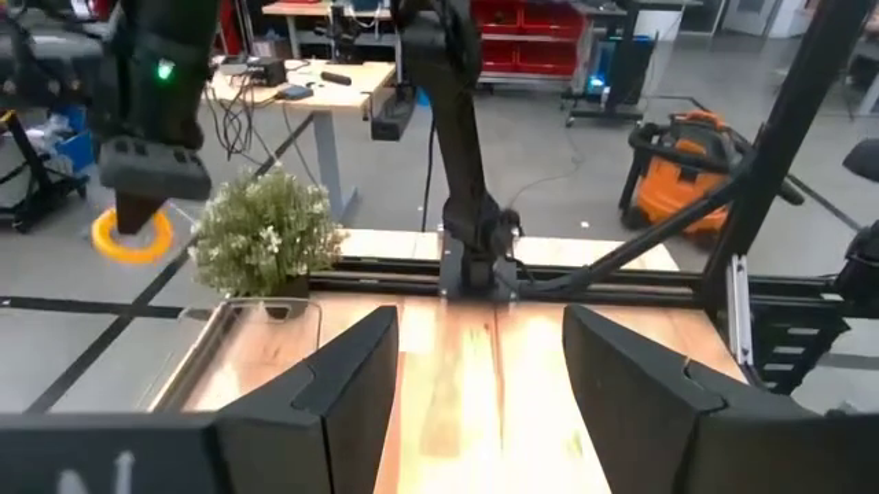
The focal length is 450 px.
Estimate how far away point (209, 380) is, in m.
0.57
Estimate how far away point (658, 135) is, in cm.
240.8
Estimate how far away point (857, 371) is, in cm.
164.0
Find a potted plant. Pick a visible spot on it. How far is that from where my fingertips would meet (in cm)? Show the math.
Where the fingertips would meet: pixel (484, 328), depth ≈ 11.0 cm
Potted plant: pixel (267, 232), depth ≈ 54.3 cm
Ahead = object depth − fingertip depth = 54.3 − 11.0 = 43.3 cm
Right of the fingertips ≈ -22.5 cm
Down from the fingertips ≈ -4.2 cm
Straight-line distance = √(ahead² + right² + down²) = √(43.3² + (-22.5)² + (-4.2)²) = 49.0 cm
